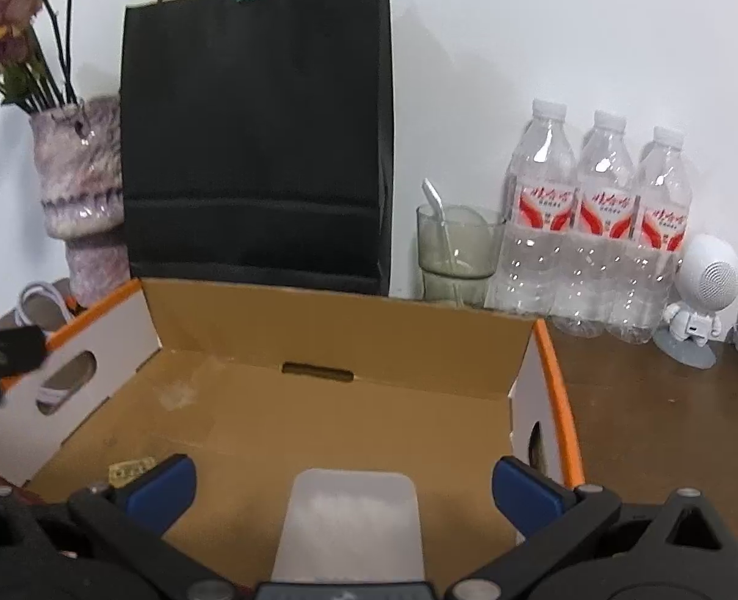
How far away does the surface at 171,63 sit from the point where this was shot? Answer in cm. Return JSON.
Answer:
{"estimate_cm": 34.9}
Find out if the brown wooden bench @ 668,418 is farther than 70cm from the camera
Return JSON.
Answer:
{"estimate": false}
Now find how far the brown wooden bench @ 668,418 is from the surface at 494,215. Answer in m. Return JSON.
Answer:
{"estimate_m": 0.268}
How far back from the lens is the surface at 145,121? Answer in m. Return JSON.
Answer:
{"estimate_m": 0.369}
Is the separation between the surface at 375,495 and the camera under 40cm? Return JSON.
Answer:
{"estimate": true}
